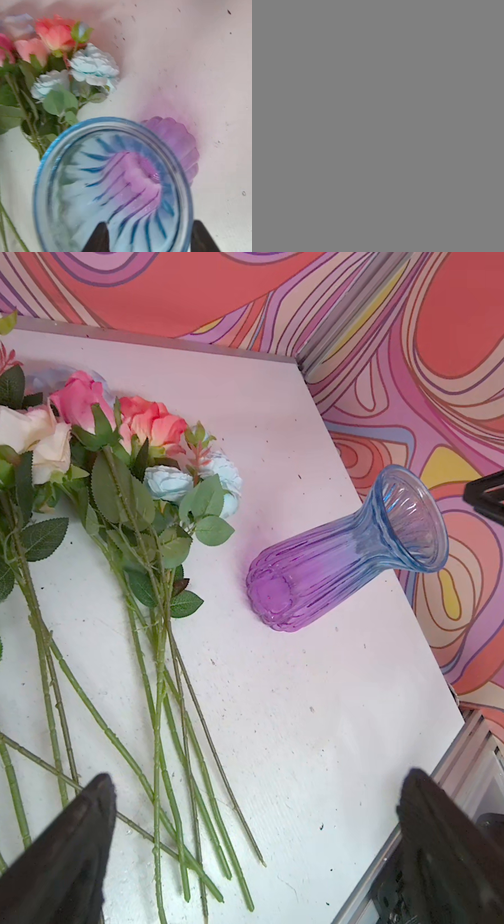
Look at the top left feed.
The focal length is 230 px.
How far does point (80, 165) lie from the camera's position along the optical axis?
175mm

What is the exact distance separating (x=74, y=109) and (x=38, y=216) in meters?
0.179

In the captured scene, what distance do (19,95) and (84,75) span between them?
4.68 inches

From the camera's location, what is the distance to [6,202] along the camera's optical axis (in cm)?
44.2

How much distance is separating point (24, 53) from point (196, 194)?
32.6 cm

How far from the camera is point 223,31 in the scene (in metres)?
0.323

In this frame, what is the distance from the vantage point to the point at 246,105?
1.034 feet

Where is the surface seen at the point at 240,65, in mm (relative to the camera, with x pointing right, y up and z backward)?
(166, 82, -317)

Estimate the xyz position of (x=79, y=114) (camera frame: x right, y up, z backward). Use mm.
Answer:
(-76, 21, -397)

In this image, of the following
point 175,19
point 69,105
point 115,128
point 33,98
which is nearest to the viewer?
point 115,128

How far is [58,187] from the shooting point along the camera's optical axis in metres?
0.172

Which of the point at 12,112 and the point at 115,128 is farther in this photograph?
the point at 12,112

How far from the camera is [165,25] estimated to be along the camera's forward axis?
0.350m

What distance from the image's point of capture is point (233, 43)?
1.047ft

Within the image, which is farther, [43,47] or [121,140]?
[43,47]

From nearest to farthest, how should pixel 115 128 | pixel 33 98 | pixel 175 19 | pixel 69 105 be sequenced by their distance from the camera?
pixel 115 128
pixel 69 105
pixel 175 19
pixel 33 98

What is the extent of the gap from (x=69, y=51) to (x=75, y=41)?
0.065ft

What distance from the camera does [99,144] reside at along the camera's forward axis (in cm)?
16.5

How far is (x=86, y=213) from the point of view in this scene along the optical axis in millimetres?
180

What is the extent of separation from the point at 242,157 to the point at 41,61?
0.327 meters

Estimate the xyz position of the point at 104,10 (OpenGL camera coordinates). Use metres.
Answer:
(-0.035, 0.184, -0.383)

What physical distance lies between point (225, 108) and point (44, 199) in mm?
263

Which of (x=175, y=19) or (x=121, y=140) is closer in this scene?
(x=121, y=140)
